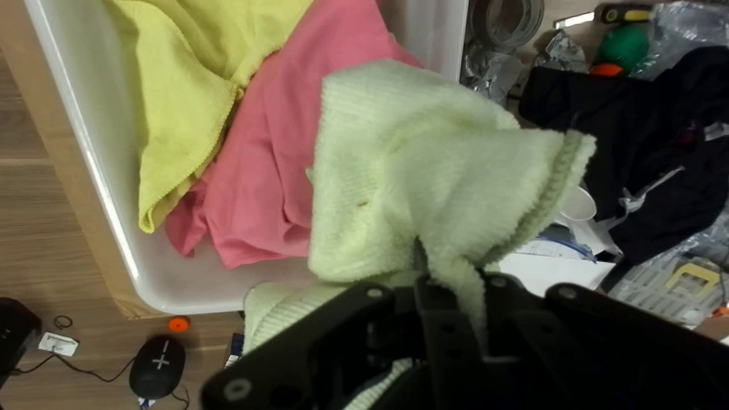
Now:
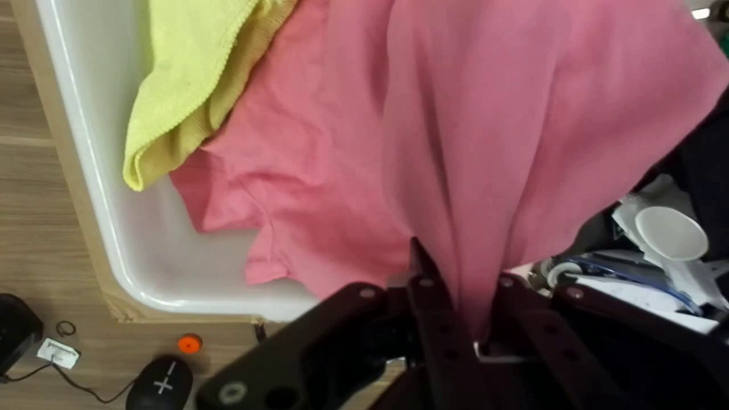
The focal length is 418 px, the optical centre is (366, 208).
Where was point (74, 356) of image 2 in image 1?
[73, 345]
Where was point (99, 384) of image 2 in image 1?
[100, 366]
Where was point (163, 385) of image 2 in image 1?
[160, 361]
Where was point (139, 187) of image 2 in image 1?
[150, 230]
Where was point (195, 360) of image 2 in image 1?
[184, 337]
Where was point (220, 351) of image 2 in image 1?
[207, 326]
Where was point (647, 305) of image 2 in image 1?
[560, 257]
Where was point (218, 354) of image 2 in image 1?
[205, 330]
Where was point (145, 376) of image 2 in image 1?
[143, 355]
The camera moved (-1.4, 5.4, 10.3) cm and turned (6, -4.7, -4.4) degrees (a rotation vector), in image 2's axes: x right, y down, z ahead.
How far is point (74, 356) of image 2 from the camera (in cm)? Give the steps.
Same point in image 1: (73, 345)
Lens distortion: small
Corrected for the turn = (73, 345) rotated by (-6, 4.7, 4.4) degrees = (101, 365)
Parallax in x = 101 − 74 = 27 px
Pixels from centre = 101 − 366 = -265 px
Depth = (focal length × move right − pixels from centre × move ahead) ÷ parallax = (418 × (-1.4) − (-265) × 10.3) ÷ 27 = (-585.2 − (-2729.5)) ÷ 27 = 2144.3 ÷ 27 = 79.4 cm
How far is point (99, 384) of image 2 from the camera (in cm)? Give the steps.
Same point in image 1: (100, 366)
Lens distortion: small
Corrected for the turn = (100, 366) rotated by (-6, 4.7, 4.4) degrees = (123, 389)
Parallax in x = 123 − 99 = 24 px
Pixels from centre = 123 − 366 = -243 px
Depth = (focal length × move right − pixels from centre × move ahead) ÷ parallax = (418 × (-1.4) − (-243) × 10.3) ÷ 24 = (-585.2 − (-2502.9)) ÷ 24 = 1917.7 ÷ 24 = 79.9 cm
